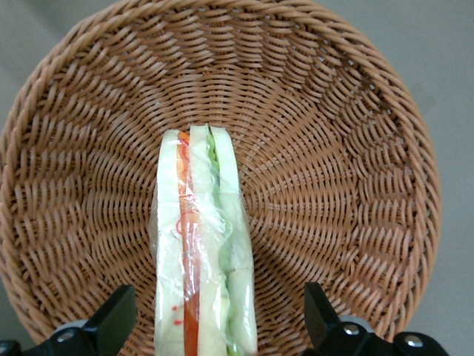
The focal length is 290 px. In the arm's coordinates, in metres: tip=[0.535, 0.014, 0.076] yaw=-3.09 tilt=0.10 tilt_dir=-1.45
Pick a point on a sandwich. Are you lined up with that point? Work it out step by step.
Sandwich: at (204, 259)
Going straight down, the gripper lands at: (217, 274)
Offset right in the image: about -0.005 m
Offset up in the image: about 0.016 m
Image right, in the arm's axes = (cos(yaw), sin(yaw)) = (cos(-3.09), sin(-3.09)) = (-0.999, -0.052)
Image up, in the arm's axes = (-sin(yaw), cos(yaw)) = (0.052, -0.999)
Move = offset right * image right + offset up * image up = -0.005 * (-0.999, -0.052) + 0.016 * (0.052, -0.999) = (0.006, -0.016) m
New position = tip + move = (0.535, 0.014) + (0.006, -0.016) = (0.541, -0.002) m
Length of the move = sqrt(0.006^2 + (-0.016)^2) = 0.017 m
Lined up (within 0.02 m)? 0.017 < 0.02, so yes
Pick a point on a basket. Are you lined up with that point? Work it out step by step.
Basket: at (355, 149)
Going straight down, the gripper lands at: (217, 274)
Offset right in the image: about 0.101 m
Offset up in the image: about 0.073 m
Image right, in the arm's axes = (cos(yaw), sin(yaw)) = (cos(-3.09), sin(-3.09)) = (-0.999, -0.052)
Image up, in the arm's axes = (-sin(yaw), cos(yaw)) = (0.052, -0.999)
Move = offset right * image right + offset up * image up = 0.101 * (-0.999, -0.052) + 0.073 * (0.052, -0.999) = (-0.097, -0.078) m
New position = tip + move = (0.535, 0.014) + (-0.097, -0.078) = (0.438, -0.064) m
Length of the move = sqrt((-0.097)^2 + (-0.078)^2) = 0.124 m
Lined up (within 0.02 m)? 0.124 >= 0.02, so no
